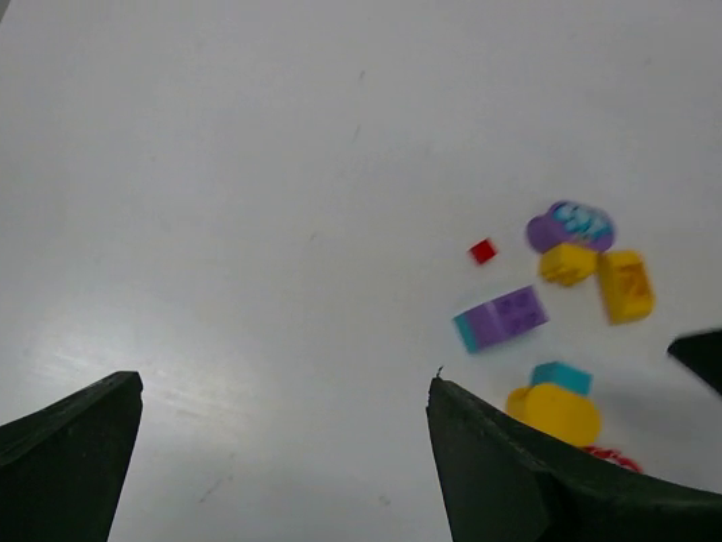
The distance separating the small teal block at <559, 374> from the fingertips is 0.324 m.
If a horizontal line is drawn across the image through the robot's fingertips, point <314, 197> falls above it.
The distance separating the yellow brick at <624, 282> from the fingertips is 0.405 m.
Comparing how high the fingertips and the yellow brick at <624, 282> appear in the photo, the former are lower.
